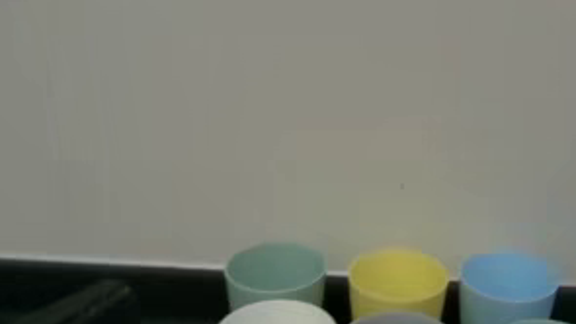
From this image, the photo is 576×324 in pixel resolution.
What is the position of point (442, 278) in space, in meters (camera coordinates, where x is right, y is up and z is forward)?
(0.117, -0.088, 0.468)

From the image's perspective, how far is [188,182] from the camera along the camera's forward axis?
0.55 m

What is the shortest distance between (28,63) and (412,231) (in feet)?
1.10

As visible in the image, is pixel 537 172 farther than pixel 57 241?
No

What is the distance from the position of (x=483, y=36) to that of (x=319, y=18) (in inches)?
4.97

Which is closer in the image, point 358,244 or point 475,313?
point 475,313

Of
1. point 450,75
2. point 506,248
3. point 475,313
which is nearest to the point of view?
point 475,313

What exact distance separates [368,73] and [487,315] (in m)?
0.20

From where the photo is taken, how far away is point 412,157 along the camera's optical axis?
50.7cm

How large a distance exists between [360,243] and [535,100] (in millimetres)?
189

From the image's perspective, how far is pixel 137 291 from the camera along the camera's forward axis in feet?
1.91

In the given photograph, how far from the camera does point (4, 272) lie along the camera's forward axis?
0.60m

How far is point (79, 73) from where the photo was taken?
53.6 cm

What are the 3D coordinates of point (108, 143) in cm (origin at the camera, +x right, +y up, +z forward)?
(-14.2, 1.6, 55.4)

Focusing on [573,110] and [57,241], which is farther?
[57,241]

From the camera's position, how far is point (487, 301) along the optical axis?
0.43m

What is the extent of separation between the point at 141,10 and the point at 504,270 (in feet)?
1.14

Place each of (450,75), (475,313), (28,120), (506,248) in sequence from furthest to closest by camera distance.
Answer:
(28,120)
(506,248)
(450,75)
(475,313)

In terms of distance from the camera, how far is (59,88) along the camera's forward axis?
21.44 inches

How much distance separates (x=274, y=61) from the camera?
501 mm

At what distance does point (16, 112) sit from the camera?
560mm

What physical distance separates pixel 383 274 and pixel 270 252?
0.09m

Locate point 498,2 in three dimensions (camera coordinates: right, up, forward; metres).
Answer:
(0.159, 0.120, 0.455)
